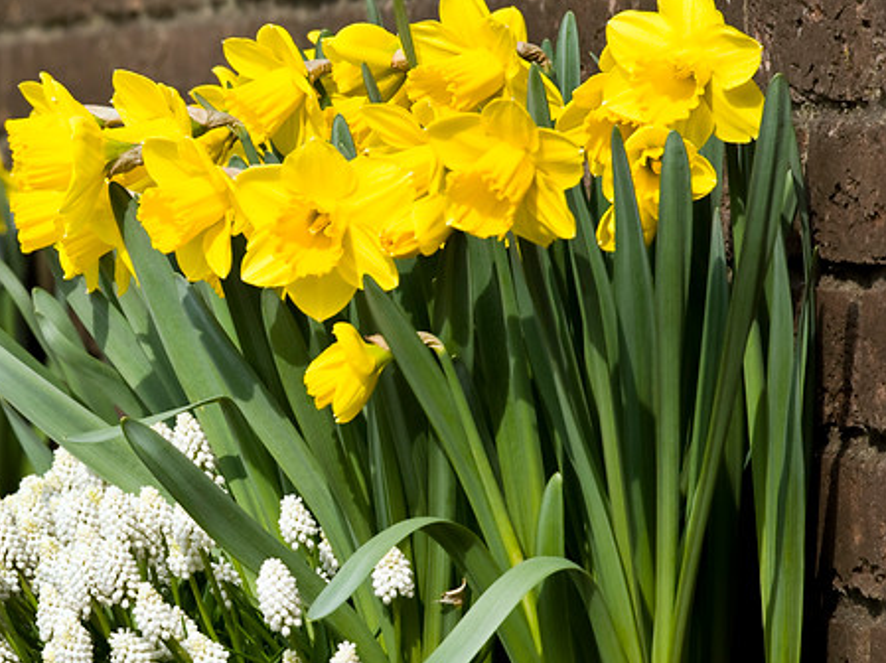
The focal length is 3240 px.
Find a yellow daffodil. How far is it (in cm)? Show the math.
Position in the image: (62, 180)
Edge pixels: (40, 75), (91, 289)
Span in the image = sqrt((91 - 40)**2 + (289 - 75)**2) = 220 px
Real span ~ 9.0 cm
Distance from the camera = focal length * real span / span in the image = 3240 * 9.0 / 220 = 132.5 cm
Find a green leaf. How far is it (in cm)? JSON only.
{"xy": [448, 656], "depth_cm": 119.4}
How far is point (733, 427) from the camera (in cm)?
129.9
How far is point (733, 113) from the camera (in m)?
1.24
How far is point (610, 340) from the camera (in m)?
1.27
